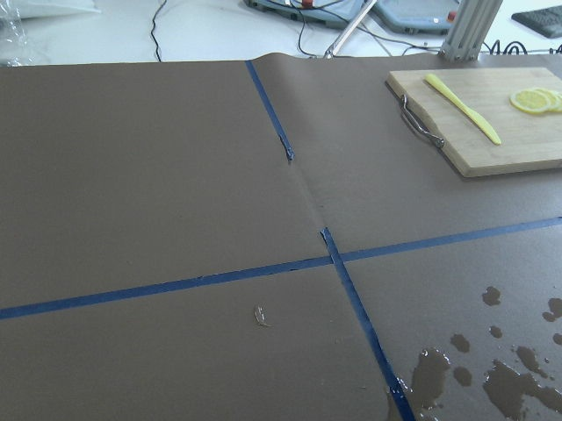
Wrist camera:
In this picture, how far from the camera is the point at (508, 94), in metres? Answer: 0.677 metres
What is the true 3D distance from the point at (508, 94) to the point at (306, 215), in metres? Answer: 0.438 metres
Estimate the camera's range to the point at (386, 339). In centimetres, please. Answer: 35.9 centimetres
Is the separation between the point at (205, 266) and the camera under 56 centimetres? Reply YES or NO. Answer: YES
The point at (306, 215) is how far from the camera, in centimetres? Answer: 50.2 centimetres
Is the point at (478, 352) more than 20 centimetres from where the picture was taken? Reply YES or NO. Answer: YES
